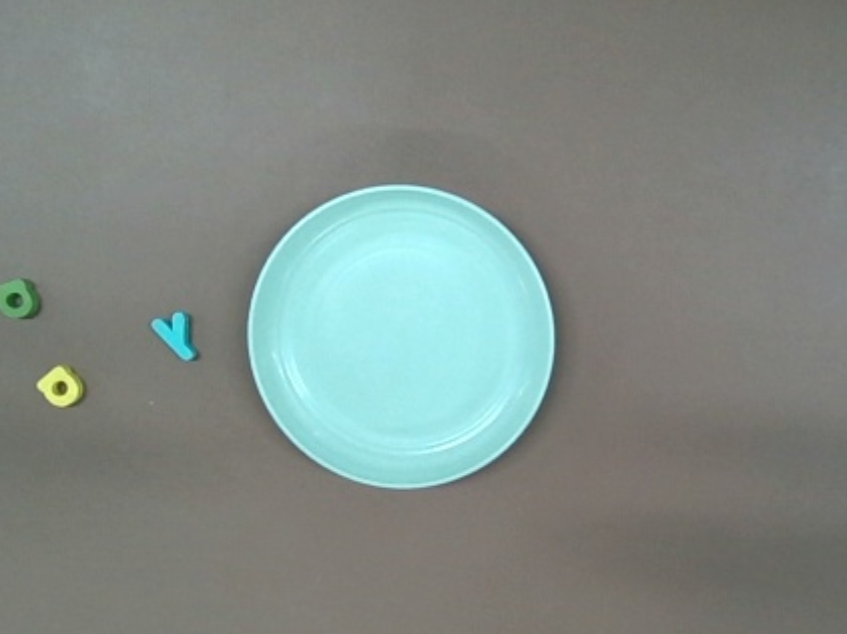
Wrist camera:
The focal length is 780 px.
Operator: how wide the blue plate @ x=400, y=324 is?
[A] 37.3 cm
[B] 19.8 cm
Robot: B
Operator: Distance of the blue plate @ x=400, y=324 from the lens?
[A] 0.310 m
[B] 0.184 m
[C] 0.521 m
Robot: C
